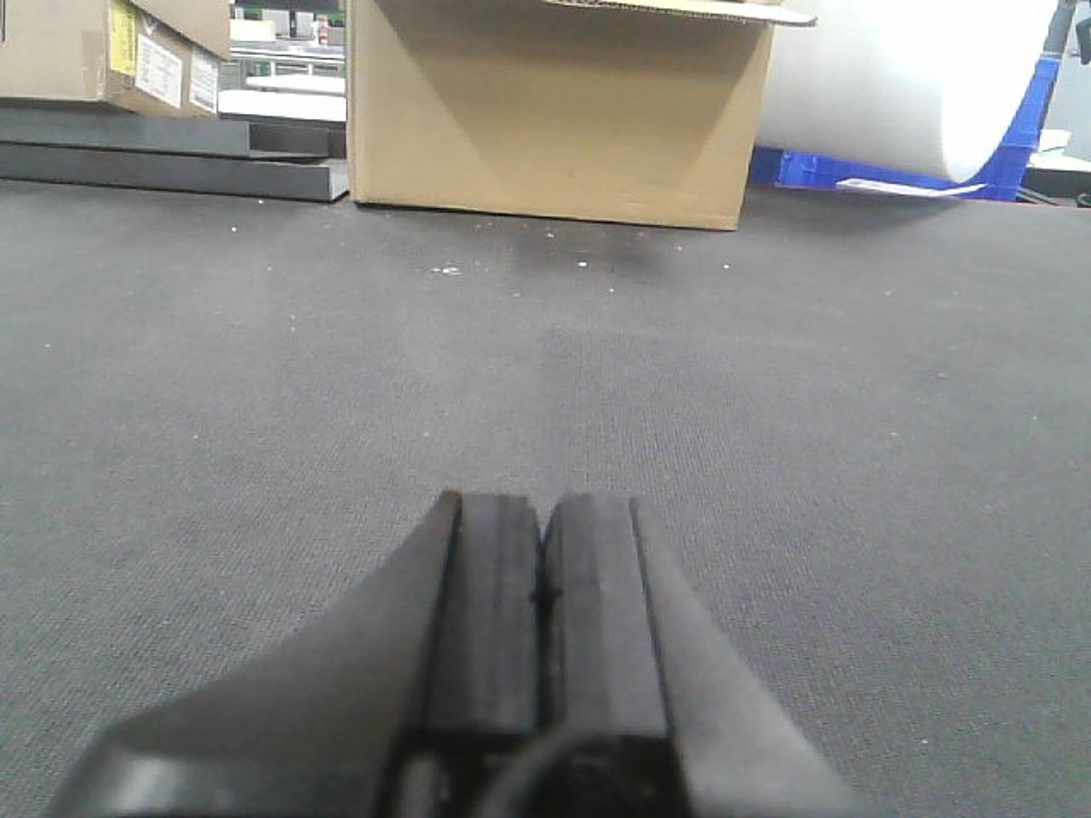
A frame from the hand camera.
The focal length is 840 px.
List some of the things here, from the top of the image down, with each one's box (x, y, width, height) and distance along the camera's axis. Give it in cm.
brown cardboard box: [349, 0, 464, 230]; 91.0 cm
brown cardboard box: [0, 0, 230, 116]; 95.0 cm
white paper roll: [759, 0, 298, 182]; 98.8 cm
blue plastic crate: [750, 58, 310, 143]; 155.4 cm

